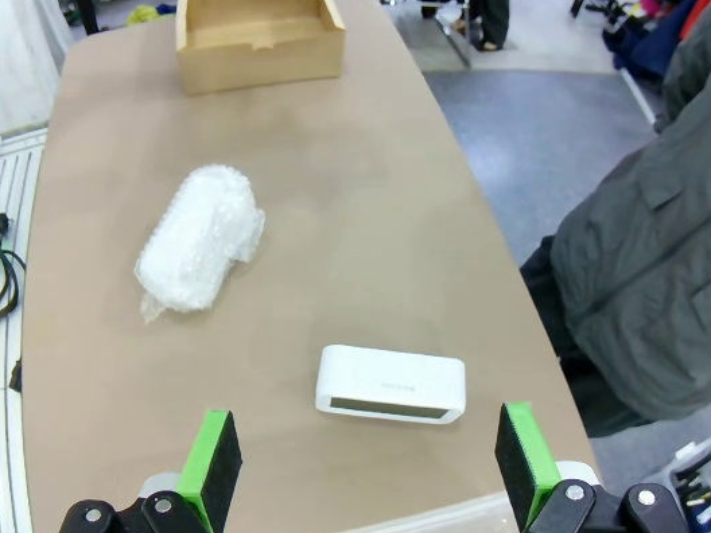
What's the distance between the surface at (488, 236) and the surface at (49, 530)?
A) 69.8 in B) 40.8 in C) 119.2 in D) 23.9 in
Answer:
D
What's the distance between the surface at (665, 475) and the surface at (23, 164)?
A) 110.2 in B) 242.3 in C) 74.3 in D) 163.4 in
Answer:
C
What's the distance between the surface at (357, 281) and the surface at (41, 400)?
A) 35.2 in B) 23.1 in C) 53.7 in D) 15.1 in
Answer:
D
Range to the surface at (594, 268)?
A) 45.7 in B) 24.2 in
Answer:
B
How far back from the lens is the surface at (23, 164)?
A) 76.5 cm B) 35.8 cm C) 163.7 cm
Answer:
A
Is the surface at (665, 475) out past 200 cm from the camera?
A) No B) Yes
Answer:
A
